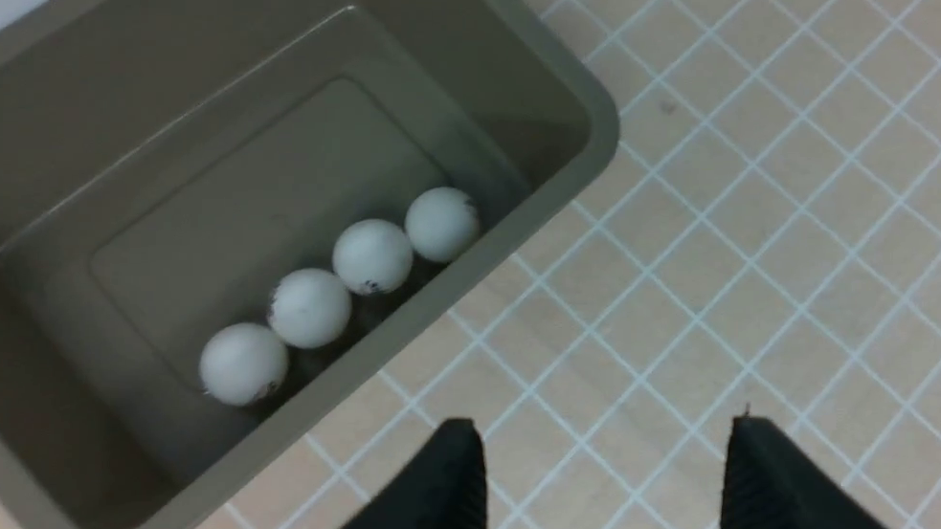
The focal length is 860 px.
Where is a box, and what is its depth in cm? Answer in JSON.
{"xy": [165, 52], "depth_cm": 44.0}
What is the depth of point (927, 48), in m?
0.563
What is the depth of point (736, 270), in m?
0.499
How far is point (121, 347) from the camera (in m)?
0.437
